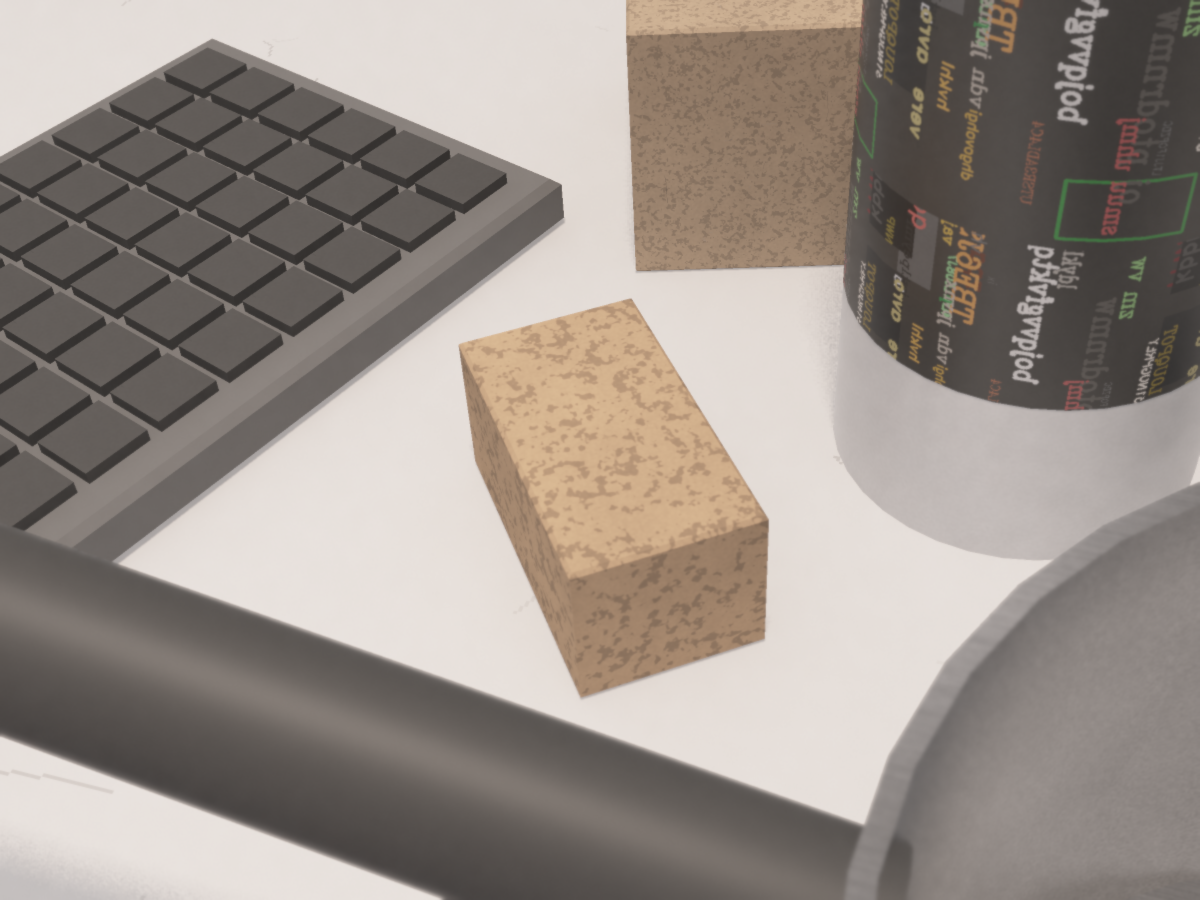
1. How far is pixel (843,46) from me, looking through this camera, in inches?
Pixel (843,46) appears at a camera distance of 13.5 inches.
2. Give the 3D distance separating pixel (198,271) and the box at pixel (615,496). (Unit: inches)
The straight-line distance between pixel (198,271) and the box at pixel (615,496) is 5.4 inches.
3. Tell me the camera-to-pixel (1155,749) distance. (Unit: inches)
Along the camera's viewing axis, pixel (1155,749) is 8.9 inches out.
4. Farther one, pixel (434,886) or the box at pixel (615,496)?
Of pixel (434,886) and the box at pixel (615,496), the camera is farther from the box at pixel (615,496).
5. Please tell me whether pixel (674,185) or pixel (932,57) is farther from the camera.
Seen from the camera, of pixel (674,185) and pixel (932,57) the further one is pixel (674,185).
